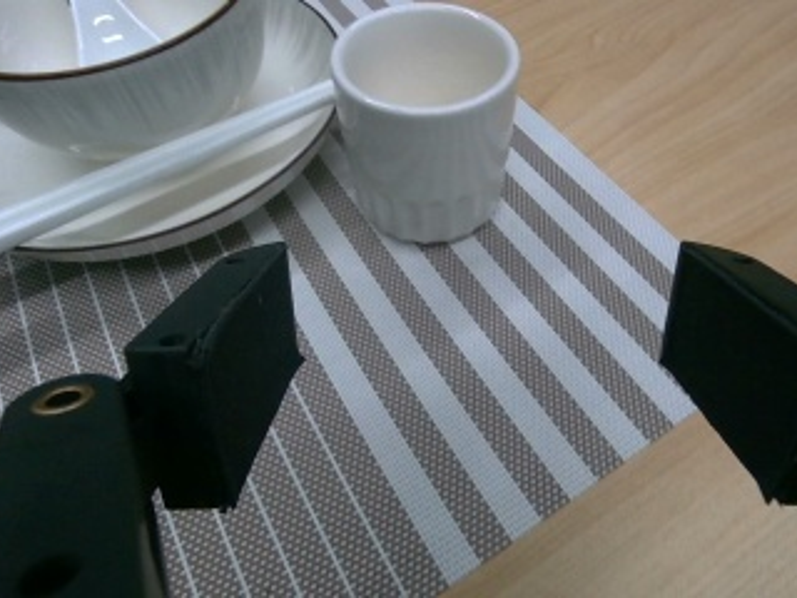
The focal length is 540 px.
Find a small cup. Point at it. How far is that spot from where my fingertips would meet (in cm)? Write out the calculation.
Where the fingertips would meet: at (472, 275), depth ≈ 10.8 cm
Small cup: at (424, 58), depth ≈ 21.1 cm
Ahead = object depth − fingertip depth = 21.1 − 10.8 = 10.3 cm
Right of the fingertips ≈ -1.4 cm
Down from the fingertips ≈ -9.0 cm
Total distance = √(ahead² + right² + down²) = √(10.3² + (-1.4)² + (-9.0)²) = 13.7 cm
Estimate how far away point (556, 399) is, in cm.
19.0
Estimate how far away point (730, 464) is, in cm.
17.7
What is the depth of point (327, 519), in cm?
16.8
